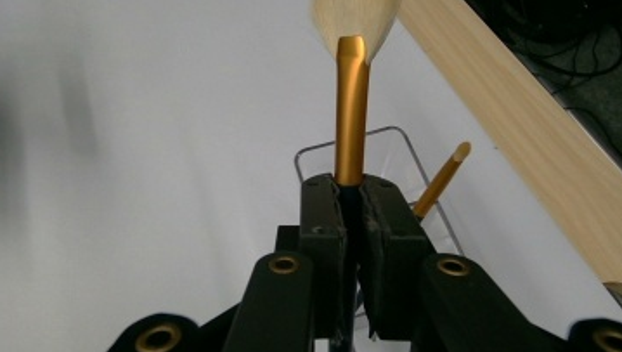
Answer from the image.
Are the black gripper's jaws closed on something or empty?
The jaws are closed on something.
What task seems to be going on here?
moving a brush with a gripper
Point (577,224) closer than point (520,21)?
Yep.
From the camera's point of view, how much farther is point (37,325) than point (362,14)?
From the viewpoint, point (37,325) is farther than point (362,14) by approximately 0.171 meters.
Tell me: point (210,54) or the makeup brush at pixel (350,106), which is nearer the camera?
Checking point (210,54) against the makeup brush at pixel (350,106), the one with less depth is the makeup brush at pixel (350,106).
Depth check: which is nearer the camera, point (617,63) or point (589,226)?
Depth-wise, of point (617,63) and point (589,226), the nearer is point (589,226).
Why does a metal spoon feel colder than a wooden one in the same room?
Metal conducts heat away from your hand faster than wood does.
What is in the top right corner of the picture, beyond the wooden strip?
There are dark cables on the floor there.
